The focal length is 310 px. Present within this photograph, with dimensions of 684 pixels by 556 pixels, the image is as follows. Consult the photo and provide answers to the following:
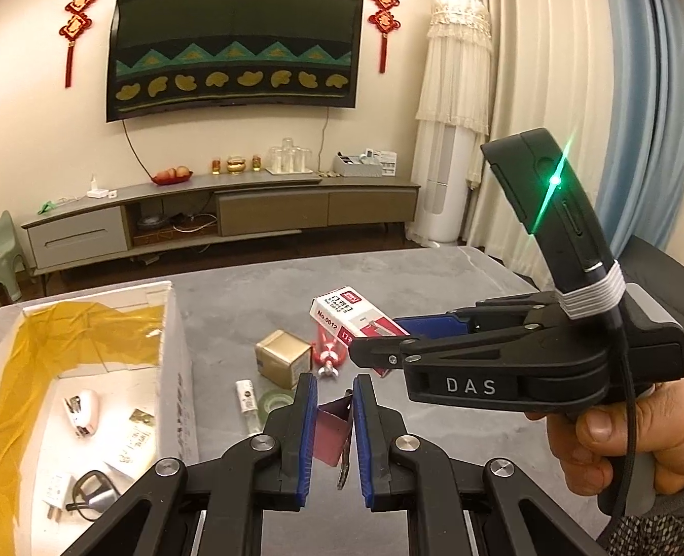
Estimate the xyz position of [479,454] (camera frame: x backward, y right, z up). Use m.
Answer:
(-0.276, 0.153, -0.188)

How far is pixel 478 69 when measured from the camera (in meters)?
1.45

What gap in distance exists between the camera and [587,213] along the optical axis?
8.1 centimetres

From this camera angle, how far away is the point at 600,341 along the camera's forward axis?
80 mm

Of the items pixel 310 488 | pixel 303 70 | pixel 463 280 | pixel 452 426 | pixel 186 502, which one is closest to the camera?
pixel 186 502

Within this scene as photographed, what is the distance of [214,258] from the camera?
1623 millimetres

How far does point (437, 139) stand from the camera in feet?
5.62

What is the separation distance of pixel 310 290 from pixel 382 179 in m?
1.48

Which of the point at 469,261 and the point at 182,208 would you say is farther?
the point at 182,208

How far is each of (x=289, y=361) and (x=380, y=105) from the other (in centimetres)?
198.3

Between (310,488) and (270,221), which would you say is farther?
(270,221)

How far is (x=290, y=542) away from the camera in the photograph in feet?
0.61

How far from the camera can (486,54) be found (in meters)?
1.41

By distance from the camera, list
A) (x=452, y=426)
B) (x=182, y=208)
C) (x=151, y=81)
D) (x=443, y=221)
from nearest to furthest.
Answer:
(x=452, y=426), (x=151, y=81), (x=182, y=208), (x=443, y=221)

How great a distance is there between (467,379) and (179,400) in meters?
0.23

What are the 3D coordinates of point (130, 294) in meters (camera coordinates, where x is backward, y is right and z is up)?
(-0.293, -0.238, -0.014)

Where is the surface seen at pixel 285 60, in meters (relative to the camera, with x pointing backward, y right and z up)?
(-1.390, -0.298, 1.201)

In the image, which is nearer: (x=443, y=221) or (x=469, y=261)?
(x=469, y=261)

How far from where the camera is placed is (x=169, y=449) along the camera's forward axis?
0.508 ft

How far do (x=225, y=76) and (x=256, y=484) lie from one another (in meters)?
1.78

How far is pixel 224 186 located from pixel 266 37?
887 millimetres

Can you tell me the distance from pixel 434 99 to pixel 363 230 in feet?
3.29

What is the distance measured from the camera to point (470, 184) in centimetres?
185.6
